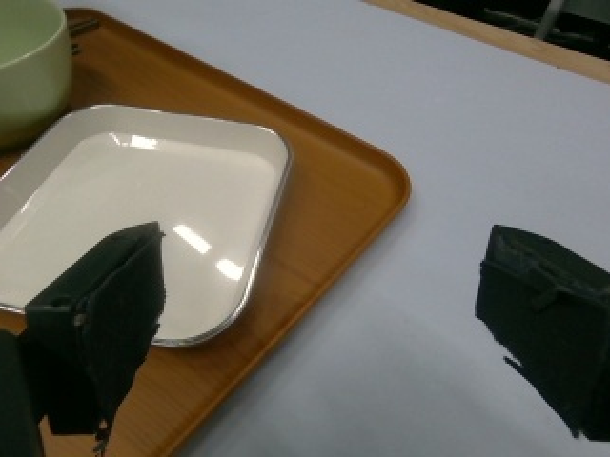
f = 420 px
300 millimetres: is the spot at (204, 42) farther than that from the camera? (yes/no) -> Yes.
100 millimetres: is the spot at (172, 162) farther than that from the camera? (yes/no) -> Yes.
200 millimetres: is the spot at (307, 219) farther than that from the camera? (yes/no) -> Yes.
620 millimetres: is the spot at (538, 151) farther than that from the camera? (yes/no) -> No.
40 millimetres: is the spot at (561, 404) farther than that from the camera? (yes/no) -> Yes.
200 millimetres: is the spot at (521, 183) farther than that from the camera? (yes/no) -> Yes.
